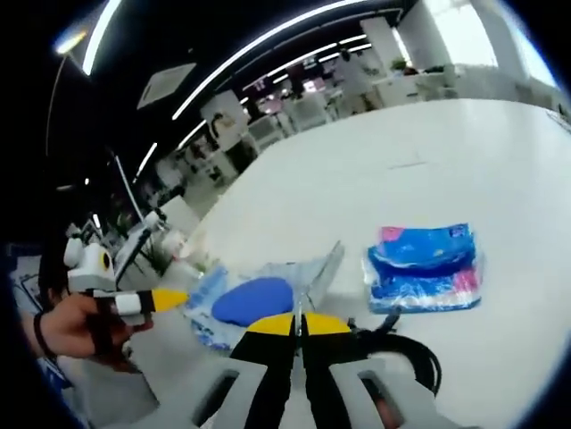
What's the camera's distance to the blue tissue pack located at <426, 268>? 0.16 metres.
What is the direct line distance between the blue tissue pack located at <426, 268> and point <276, 96>? 3.44 metres.
please estimate depth for point <259, 132> 2.57 metres.
Give the 3D distance separating point <259, 132> and point <386, 256>. 2.81 metres.
Ranking point <276, 96> and point <202, 147> by distance from the camera, which comes out farther? Point <202, 147>.
Q: distance between point <232, 82> and point <202, 147>? 1.68 metres.
Let me check the distance from point <253, 105> to point <271, 74>. 0.66 metres.
